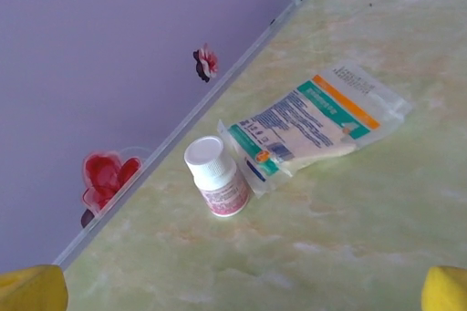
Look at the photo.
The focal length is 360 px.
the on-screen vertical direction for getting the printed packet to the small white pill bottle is down
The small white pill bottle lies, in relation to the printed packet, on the left side of it in the image.
